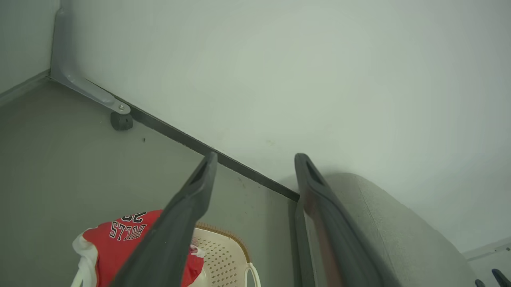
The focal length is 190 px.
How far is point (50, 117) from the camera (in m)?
0.456
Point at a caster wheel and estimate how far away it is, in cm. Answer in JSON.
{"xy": [121, 120], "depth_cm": 53.9}
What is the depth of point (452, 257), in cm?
66.4
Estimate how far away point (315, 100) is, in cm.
56.9
